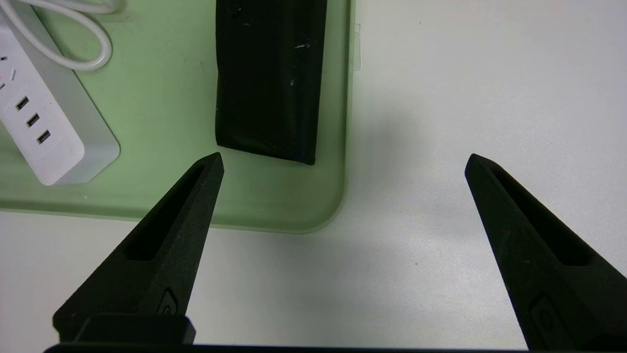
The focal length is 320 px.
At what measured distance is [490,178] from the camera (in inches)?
3.86

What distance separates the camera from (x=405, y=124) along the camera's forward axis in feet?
0.686

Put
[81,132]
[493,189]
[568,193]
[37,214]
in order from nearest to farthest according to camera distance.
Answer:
[493,189]
[568,193]
[81,132]
[37,214]

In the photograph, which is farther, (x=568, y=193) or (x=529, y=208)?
(x=568, y=193)

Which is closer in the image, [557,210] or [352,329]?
[557,210]

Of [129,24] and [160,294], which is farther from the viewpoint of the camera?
[129,24]

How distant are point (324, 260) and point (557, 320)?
0.167 meters

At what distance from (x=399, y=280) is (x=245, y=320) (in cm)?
12.0

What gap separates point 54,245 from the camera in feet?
0.874

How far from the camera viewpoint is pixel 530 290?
3.06 inches

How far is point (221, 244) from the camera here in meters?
0.240

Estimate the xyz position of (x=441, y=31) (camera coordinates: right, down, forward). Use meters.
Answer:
(0.080, -0.094, 0.201)

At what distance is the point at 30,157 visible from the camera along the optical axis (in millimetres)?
223

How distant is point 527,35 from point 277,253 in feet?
0.707

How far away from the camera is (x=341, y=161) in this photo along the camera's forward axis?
0.711 ft

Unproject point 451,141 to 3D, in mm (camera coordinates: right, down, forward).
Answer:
(88, -24, 205)

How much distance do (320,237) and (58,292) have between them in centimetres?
23.6

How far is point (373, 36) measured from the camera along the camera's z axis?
20.8 centimetres

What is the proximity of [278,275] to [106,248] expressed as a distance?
147mm

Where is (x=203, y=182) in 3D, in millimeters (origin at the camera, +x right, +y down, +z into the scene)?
(-35, 1, 99)

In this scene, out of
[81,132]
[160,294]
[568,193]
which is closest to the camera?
[160,294]

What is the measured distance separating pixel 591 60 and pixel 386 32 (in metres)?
0.123

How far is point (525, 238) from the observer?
0.080 meters
